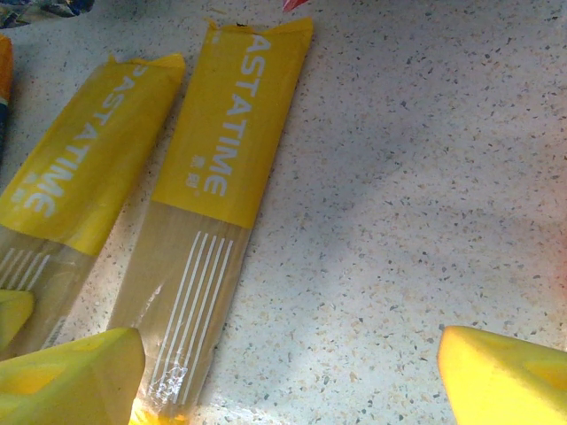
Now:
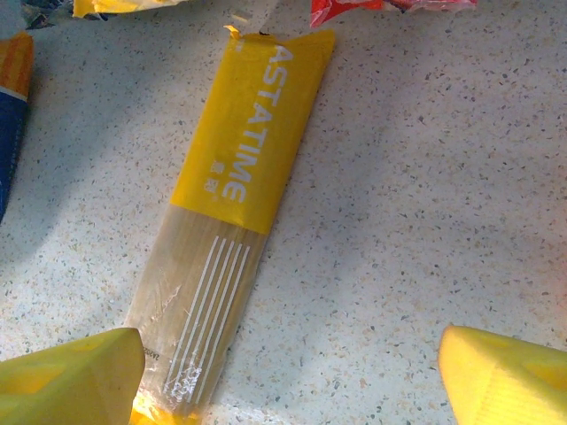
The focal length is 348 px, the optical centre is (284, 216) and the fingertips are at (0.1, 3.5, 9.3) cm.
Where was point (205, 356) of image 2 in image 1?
[190, 355]
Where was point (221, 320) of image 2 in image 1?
[205, 317]
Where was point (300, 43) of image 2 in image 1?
[279, 32]
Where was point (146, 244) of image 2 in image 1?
[130, 244]
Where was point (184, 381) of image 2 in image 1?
[169, 381]
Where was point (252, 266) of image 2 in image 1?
[235, 260]
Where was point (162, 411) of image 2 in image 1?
[147, 413]
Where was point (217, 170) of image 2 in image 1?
[198, 164]
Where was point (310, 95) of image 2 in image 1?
[290, 84]
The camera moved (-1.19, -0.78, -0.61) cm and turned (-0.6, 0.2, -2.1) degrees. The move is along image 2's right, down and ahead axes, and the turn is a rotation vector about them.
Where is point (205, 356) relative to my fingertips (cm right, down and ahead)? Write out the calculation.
Match in image 1: (190, 355)
Lens distortion: small
With the camera's turn undone = (190, 355) rotated by (0.6, -0.2, 2.1) degrees = (184, 347)
Disparity in x = 184 − 205 = -21 px
Pixels from centre = 184 − 284 = -100 px
Depth = (focal length × move right − pixels from centre × move ahead) ÷ disparity = (348 × (-1.19) − (-100) × (-0.61)) ÷ (-21) = (-414.12 − 61) ÷ (-21) = -475.12 ÷ (-21) = 22.6 cm
Right of the camera = (x − centre x) × depth ÷ focal length = (205 − 284) × 22.6 ÷ 348 = -5.1 cm
Down from the camera = (y − centre y) × depth ÷ focal length = (356 − 216) × 22.6 ÷ 348 = 9.1 cm
From the fingertips = (right, down, depth) − fingertips = (-5.1, 9.1, 22.6) − (0.1, 3.5, 9.3) = (-5.2, 5.6, 13.3) cm
Is that point where the fingertips would close? no
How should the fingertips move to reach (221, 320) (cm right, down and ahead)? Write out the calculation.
Match in image 1: (205, 317)
Lens distortion: small
With the camera's turn undone = (205, 317) rotated by (0.6, -0.2, 2.1) degrees = (200, 310)
Disparity in x = 200 − 221 = -21 px
Pixels from centre = 200 − 284 = -84 px
Depth = (focal length × move right − pixels from centre × move ahead) ÷ disparity = (348 × (-1.19) − (-84) × (-0.61)) ÷ (-21) = (-414.12 − 51.24) ÷ (-21) = -465.36 ÷ (-21) = 22.2 cm
Right of the camera = (x − centre x) × depth ÷ focal length = (221 − 284) × 22.2 ÷ 348 = -4.0 cm
Down from the camera = (y − centre y) × depth ÷ focal length = (320 − 216) × 22.2 ÷ 348 = 6.6 cm
From the fingertips = (right, down, depth) − fingertips = (-4.0, 6.6, 22.2) − (0.1, 3.5, 9.3) = (-4.1, 3.1, 12.9) cm
Is that point where the fingertips would close? no
